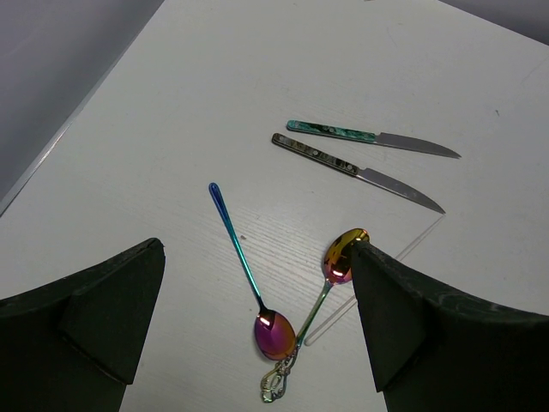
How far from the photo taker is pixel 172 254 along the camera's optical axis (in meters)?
0.372

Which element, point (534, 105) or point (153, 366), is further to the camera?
point (534, 105)

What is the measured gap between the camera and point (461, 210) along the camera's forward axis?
423mm

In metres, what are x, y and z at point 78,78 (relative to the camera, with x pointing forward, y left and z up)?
(0.434, 0.247, 0.170)

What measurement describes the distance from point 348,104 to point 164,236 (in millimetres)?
295

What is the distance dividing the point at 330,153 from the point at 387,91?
133 mm

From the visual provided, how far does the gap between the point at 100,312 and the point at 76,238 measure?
12.50 inches

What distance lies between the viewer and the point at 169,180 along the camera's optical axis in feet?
1.306

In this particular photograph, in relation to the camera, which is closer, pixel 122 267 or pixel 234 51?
pixel 122 267

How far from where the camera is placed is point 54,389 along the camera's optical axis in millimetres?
76

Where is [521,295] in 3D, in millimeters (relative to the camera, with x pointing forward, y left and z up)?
(396, -301, -103)

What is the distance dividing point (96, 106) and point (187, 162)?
0.139 metres

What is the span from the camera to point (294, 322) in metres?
0.362

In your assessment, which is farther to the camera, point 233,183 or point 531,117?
point 531,117

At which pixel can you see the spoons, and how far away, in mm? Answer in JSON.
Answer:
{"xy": [274, 333], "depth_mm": 336}

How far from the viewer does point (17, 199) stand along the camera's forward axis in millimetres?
375

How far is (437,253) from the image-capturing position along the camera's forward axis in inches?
15.83

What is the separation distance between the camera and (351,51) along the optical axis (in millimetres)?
485
